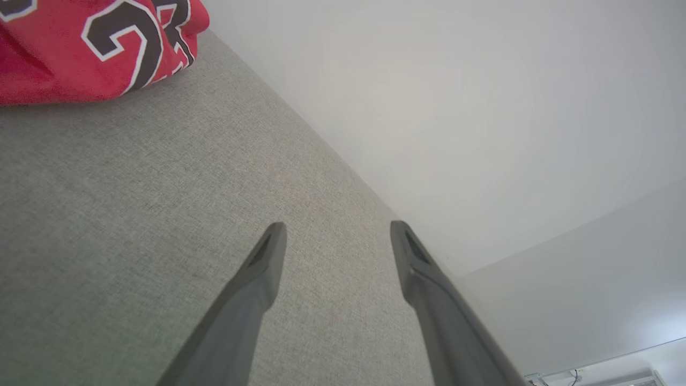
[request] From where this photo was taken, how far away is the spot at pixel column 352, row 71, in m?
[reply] 0.507 meters or so.
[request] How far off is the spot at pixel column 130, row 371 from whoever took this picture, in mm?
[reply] Maybe 116 millimeters.
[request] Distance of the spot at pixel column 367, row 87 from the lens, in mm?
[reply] Roughly 522 millimeters from the viewpoint.
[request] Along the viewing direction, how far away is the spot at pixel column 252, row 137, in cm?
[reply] About 26.6 centimeters.
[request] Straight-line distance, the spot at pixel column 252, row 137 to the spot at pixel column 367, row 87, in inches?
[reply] It's about 12.9 inches.
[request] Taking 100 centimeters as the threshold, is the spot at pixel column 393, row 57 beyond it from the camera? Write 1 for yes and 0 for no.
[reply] 0
